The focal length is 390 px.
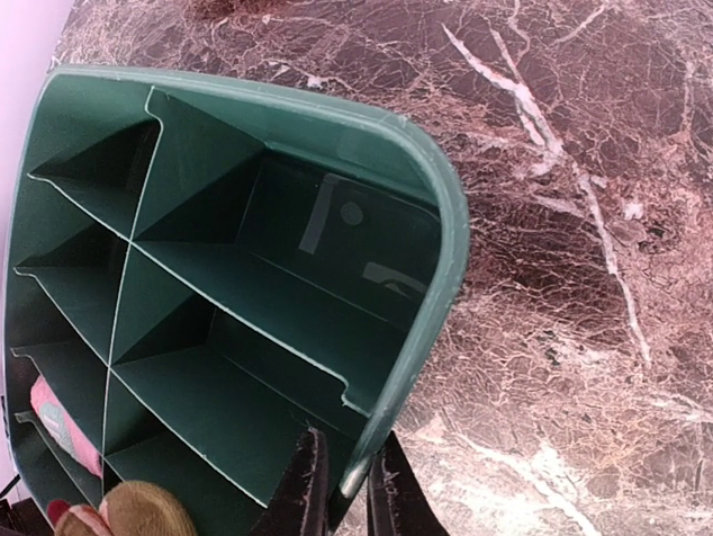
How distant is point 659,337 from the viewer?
12.1cm

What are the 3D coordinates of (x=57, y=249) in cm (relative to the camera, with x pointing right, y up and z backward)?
(-18.4, 1.1, -18.8)

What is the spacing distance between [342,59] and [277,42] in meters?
0.045

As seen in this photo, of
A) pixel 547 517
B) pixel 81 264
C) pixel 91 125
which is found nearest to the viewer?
pixel 547 517

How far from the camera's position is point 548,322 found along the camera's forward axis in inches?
5.51

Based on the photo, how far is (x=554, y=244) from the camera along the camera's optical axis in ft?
0.453

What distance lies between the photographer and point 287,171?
0.182 meters

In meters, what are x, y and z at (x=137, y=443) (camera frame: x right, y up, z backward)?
(-0.110, -0.089, -0.160)

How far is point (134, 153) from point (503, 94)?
0.215 m

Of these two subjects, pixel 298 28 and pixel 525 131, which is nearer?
pixel 525 131

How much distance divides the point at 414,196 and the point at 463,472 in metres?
0.124

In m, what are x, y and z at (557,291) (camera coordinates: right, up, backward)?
(0.079, -0.009, -0.138)

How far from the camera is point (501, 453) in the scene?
14.7 cm

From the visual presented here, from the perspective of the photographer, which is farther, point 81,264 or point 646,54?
point 81,264

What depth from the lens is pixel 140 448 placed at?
158 millimetres

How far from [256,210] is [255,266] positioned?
0.036 m

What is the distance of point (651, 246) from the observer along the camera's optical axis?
12.2 cm

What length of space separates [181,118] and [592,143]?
162 mm

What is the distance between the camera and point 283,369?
0.598 feet

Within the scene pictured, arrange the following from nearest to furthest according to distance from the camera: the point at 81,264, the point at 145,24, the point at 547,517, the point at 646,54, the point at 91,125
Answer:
the point at 646,54 < the point at 547,517 < the point at 91,125 < the point at 81,264 < the point at 145,24

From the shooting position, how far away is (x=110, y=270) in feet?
0.726

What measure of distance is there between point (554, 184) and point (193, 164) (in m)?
0.147

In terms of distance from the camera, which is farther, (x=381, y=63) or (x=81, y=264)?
(x=81, y=264)
